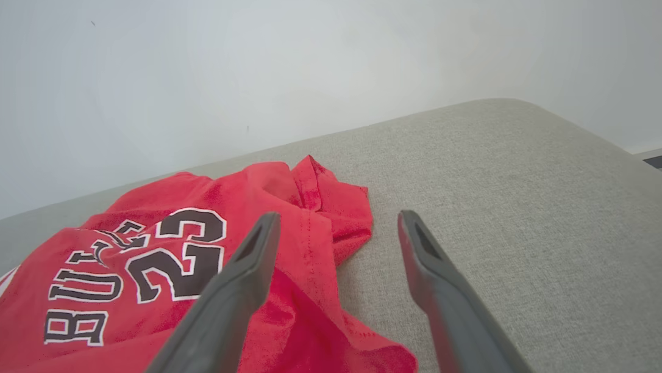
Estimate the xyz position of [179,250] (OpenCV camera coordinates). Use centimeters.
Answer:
(-11.5, 4.9, 23.0)

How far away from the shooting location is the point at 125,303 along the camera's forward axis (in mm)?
220

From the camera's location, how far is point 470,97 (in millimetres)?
593

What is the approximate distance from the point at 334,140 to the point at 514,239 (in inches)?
11.14

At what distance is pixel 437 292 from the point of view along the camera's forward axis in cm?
7.4

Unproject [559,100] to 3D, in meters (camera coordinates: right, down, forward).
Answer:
(0.463, -0.176, 0.584)

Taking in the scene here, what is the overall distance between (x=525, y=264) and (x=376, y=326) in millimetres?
108

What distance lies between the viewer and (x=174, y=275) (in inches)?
8.58

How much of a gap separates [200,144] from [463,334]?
0.676m

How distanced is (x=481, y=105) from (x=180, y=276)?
45.1cm

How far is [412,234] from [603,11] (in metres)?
0.704

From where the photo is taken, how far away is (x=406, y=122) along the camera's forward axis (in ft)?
1.445

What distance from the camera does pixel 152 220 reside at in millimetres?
293

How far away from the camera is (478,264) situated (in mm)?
195

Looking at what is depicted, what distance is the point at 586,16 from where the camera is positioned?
0.516m

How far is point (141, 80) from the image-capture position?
0.598 m

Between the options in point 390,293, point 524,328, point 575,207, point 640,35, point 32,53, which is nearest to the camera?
point 524,328

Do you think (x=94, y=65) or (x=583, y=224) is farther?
(x=94, y=65)

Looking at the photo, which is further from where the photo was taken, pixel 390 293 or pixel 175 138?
pixel 175 138

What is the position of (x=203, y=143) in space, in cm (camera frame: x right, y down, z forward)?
(-26.6, -8.8, 65.3)

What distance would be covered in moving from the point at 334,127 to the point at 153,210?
404 millimetres

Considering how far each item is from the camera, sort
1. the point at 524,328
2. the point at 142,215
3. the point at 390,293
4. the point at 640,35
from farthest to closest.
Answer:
the point at 640,35, the point at 142,215, the point at 390,293, the point at 524,328

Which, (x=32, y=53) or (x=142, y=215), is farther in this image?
(x=32, y=53)
